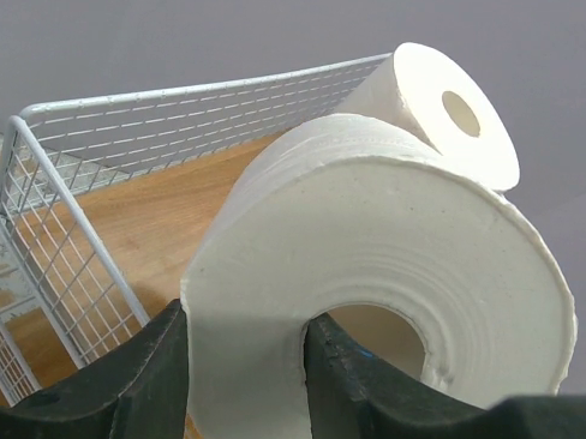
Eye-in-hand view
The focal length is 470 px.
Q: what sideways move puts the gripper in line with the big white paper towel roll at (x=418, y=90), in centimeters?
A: right by 9.7 centimeters
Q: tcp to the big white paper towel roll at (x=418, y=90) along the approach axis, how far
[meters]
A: about 0.167 meters
